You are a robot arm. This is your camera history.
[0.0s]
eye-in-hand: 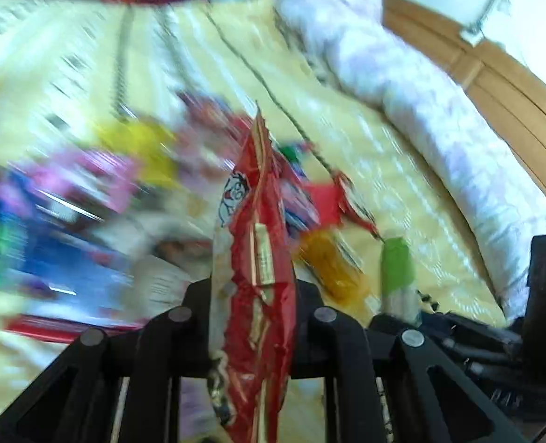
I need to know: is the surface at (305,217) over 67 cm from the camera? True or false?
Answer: false
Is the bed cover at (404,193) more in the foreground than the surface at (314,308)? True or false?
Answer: false
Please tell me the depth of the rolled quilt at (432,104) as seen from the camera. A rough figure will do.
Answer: about 61 cm
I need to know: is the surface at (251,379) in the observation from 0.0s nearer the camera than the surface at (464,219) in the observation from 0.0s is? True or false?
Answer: true
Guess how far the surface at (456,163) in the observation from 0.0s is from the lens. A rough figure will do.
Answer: about 51 cm
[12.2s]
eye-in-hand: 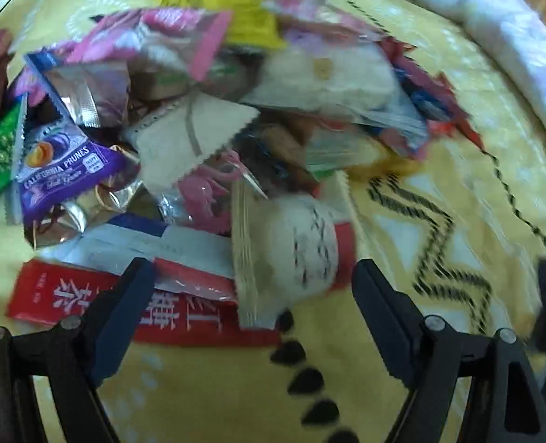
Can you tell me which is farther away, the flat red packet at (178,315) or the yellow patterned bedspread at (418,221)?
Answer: the yellow patterned bedspread
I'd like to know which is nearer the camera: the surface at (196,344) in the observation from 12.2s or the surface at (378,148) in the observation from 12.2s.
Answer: the surface at (196,344) in the observation from 12.2s
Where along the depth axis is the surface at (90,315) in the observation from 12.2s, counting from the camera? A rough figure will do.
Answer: about 7 cm
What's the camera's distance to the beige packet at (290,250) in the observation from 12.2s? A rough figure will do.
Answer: about 11 cm
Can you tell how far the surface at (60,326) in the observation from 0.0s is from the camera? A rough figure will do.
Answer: about 16 cm
